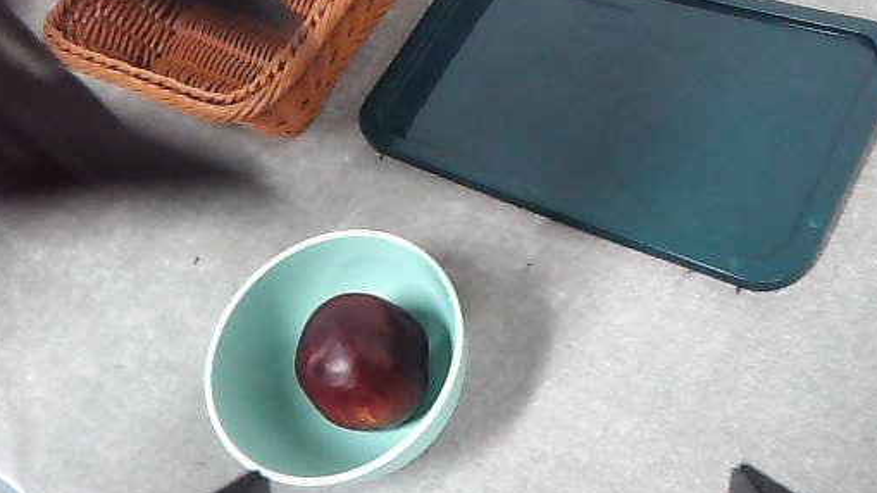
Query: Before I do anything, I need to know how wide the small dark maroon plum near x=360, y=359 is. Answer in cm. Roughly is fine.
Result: 6 centimetres
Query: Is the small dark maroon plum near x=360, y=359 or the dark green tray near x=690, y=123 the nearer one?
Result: the small dark maroon plum
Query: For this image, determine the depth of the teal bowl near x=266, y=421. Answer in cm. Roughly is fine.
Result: 36 centimetres
